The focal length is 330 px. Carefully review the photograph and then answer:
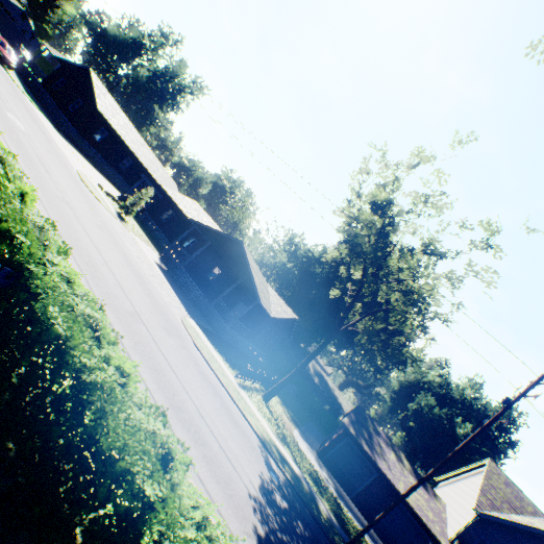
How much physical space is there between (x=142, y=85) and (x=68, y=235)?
80.4 m

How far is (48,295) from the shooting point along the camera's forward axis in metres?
5.40

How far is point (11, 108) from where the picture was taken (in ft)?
71.6

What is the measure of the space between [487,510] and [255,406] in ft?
64.3

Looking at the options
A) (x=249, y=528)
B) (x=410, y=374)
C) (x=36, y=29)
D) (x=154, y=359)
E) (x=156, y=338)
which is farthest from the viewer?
(x=36, y=29)

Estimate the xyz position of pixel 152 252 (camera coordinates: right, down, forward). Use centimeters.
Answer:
(-1057, -158, 2928)

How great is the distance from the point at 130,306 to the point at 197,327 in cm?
866

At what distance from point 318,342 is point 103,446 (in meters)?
53.8

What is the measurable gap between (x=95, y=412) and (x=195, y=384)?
381 inches

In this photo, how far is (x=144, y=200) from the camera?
2977cm

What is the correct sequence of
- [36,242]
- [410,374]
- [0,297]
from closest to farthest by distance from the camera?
[0,297] < [36,242] < [410,374]

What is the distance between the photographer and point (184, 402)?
1123cm

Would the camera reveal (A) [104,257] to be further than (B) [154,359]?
Yes

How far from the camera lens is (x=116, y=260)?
1699cm

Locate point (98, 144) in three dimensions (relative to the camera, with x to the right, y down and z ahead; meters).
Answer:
(-20.59, -14.91, 39.98)

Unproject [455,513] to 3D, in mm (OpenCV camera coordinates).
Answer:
(14624, 19296, 25719)

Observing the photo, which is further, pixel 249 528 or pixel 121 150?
pixel 121 150

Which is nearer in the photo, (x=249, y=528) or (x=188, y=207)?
(x=249, y=528)

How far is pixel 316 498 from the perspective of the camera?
16.6m

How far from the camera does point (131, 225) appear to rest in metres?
29.9

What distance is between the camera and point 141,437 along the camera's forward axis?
169 inches

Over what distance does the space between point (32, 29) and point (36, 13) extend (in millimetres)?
19656

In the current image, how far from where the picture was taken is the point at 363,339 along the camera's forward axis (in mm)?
27203
